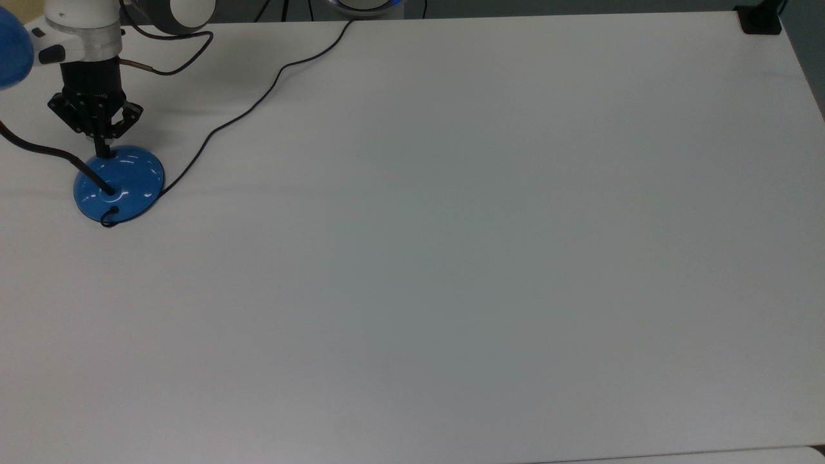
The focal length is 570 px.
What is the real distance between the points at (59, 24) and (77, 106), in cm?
13.7
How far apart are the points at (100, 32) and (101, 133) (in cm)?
17.9
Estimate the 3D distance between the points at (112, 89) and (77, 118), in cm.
10.6
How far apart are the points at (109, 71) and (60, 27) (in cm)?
8.2
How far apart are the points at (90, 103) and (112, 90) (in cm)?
4.9
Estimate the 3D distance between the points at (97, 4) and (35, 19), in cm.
9.5
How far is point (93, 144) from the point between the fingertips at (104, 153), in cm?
2.4
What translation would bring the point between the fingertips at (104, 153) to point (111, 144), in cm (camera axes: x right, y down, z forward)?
2.0, -1.3, -1.6
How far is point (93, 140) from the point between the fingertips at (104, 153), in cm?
3.1
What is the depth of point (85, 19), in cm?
72.7
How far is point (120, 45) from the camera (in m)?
0.79
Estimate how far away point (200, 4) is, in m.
0.73
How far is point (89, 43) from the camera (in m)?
0.75
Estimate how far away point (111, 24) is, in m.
0.76
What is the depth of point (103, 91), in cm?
80.5
